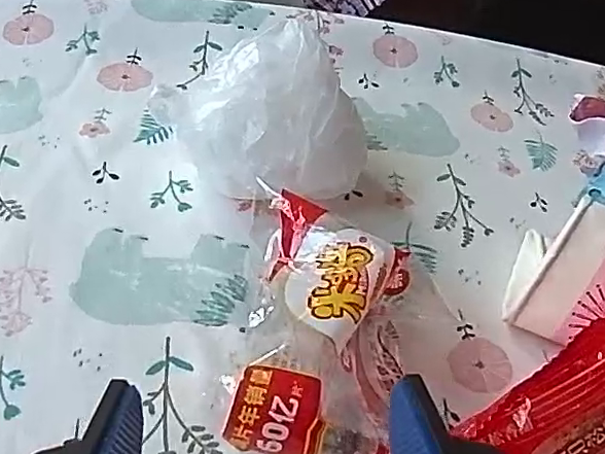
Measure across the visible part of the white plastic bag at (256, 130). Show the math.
Actual span ≈ 5.6 cm
Edge pixels: (191, 162), (343, 90)
Span in pixels = √((343 - 191)² + (162 - 90)²) = 168 px
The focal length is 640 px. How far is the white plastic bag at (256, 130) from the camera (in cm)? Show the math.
Depth = focal length · actual span / span in pixels = 640 · 5.6 / 168 = 21.3 cm
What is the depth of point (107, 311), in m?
0.187
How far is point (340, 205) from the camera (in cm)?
23.6
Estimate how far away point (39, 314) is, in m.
0.181
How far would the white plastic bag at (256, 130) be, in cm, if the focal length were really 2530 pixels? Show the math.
Depth = focal length · actual span / span in pixels = 2530 · 5.6 / 168 = 84.3 cm
